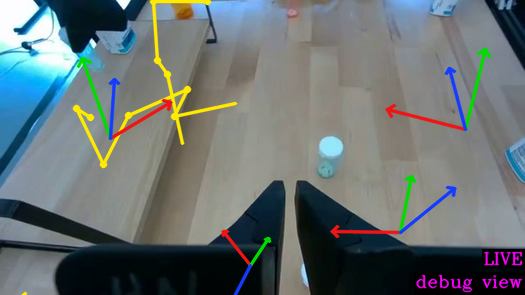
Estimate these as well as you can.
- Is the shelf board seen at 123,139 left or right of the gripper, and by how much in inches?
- 7.8 in left
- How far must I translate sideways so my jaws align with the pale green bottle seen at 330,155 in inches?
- 2.4 in right
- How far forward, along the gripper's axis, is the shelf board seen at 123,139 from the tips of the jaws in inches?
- 9.4 in
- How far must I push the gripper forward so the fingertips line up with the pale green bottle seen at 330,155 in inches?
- 7.0 in
